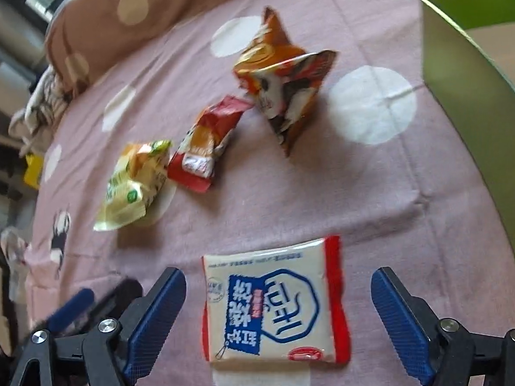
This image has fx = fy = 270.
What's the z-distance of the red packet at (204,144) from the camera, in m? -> Roughly 0.200 meters from the viewpoint.
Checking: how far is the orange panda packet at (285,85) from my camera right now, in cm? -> Its depth is about 15.4 centimeters.
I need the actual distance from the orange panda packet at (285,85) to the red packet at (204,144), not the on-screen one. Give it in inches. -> 3.2 inches
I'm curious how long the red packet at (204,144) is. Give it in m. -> 0.082 meters or so.
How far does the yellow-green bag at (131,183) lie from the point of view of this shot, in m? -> Maybe 0.203 meters.
